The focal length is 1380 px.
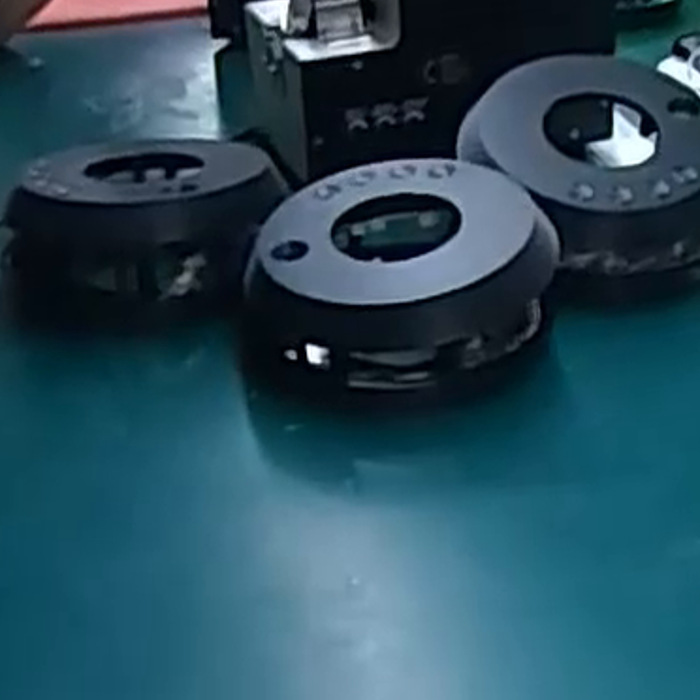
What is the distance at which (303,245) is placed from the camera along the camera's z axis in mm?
571

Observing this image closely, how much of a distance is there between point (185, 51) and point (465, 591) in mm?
661

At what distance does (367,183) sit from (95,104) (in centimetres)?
33.5

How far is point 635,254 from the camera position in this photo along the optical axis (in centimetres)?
62.5

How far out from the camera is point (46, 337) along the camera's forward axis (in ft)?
2.030

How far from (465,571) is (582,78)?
0.964 ft

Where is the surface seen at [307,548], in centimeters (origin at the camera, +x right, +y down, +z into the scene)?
(-1.4, 6.9, 48.3)

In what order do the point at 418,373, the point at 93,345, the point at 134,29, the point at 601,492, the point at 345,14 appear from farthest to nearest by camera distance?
the point at 134,29 > the point at 345,14 > the point at 93,345 > the point at 418,373 > the point at 601,492

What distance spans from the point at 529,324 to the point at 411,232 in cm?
7.6

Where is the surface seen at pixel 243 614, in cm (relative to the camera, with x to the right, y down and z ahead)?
(-3.4, 8.5, 45.1)

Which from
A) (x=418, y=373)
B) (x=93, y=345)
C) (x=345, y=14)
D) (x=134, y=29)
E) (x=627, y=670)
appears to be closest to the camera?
(x=627, y=670)

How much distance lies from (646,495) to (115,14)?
0.770m

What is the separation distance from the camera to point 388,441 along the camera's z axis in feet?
1.777

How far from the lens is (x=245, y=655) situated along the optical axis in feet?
1.427

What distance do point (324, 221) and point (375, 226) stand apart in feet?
0.095

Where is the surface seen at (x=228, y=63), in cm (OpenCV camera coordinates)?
(-8.8, -20.9, 99.9)

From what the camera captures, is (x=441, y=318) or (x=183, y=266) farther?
(x=183, y=266)

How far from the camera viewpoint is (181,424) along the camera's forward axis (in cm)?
56.0

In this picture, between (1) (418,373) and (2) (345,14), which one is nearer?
(1) (418,373)

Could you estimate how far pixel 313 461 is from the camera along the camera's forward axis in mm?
534

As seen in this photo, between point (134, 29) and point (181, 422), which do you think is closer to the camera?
point (181, 422)

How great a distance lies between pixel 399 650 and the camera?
431 millimetres

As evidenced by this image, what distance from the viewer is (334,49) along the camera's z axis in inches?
28.07
